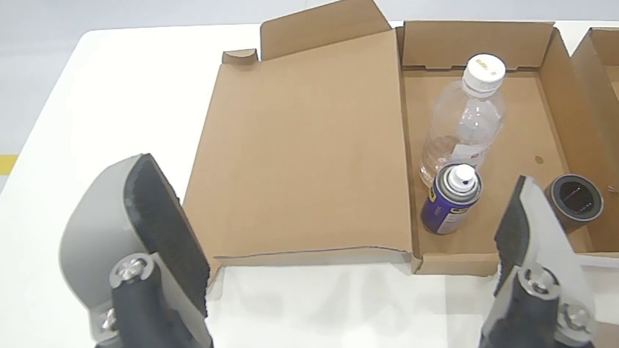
> Which image half, right or left, should the arm drop a lid in so it is on the other side from the black cylinder at pixel (x=576, y=196)?
Left.
> If you read the photo like a line of Hebrew text, does the black cylinder at pixel (x=576, y=196) come before or after the middle?
Before.
